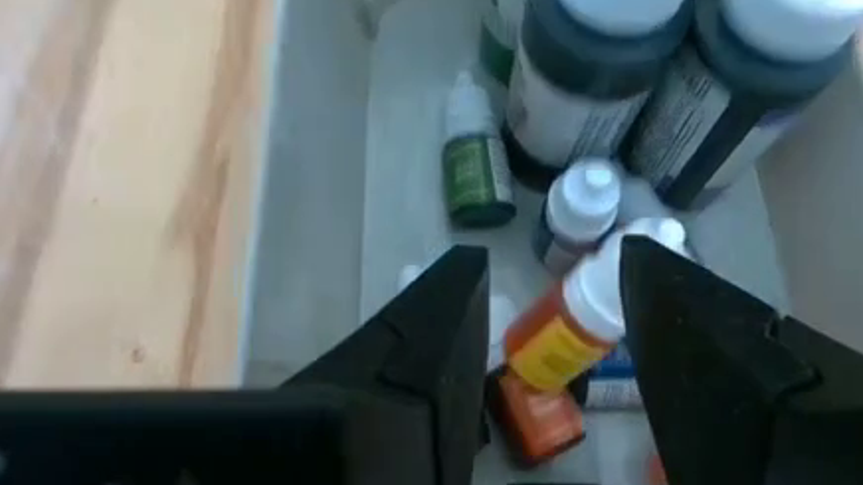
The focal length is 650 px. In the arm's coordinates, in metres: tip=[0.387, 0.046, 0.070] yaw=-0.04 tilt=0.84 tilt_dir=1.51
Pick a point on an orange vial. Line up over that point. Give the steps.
Orange vial: at (567, 331)
Where the gripper would land: (539, 306)
Gap right in the image ≈ 0.005 m
Gap up in the image ≈ -0.006 m
Image right, in the arm's axes = (cos(yaw), sin(yaw)) = (cos(-0.04), sin(-0.04)) = (0.999, -0.040)
Image up, in the arm's axes = (-sin(yaw), cos(yaw)) = (0.040, 0.999)
Move = gap right × image right + gap up × image up = 0.005 × (0.999, -0.040) + (-0.006) × (0.040, 0.999) = (0.005, -0.006) m
Goal = tip + move = (0.387, 0.046) + (0.005, -0.006) = (0.392, 0.040) m
Length of the move = √(0.005² + (-0.006)²) = 0.008 m
Lined up before the move (within 0.02 m)? 0.008 < 0.02, so yes
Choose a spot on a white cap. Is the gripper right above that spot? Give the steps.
White cap: at (580, 208)
Where the gripper would land: (539, 306)
Gap right in the image ≈ 0.010 m
Gap up in the image ≈ 0.022 m
Image right, in the arm's axes = (cos(yaw), sin(yaw)) = (cos(-0.04), sin(-0.04)) = (0.999, -0.040)
Image up, in the arm's axes = (-sin(yaw), cos(yaw)) = (0.040, 0.999)
Move = gap right × image right + gap up × image up = 0.010 × (0.999, -0.040) + 0.022 × (0.040, 0.999) = (0.011, 0.022) m
Goal = tip + move = (0.387, 0.046) + (0.011, 0.022) = (0.398, 0.068) m
Length of the move = √(0.011² + 0.022²) = 0.025 m
Lined up (within 0.02 m)? 0.025 ≥ 0.02, so no
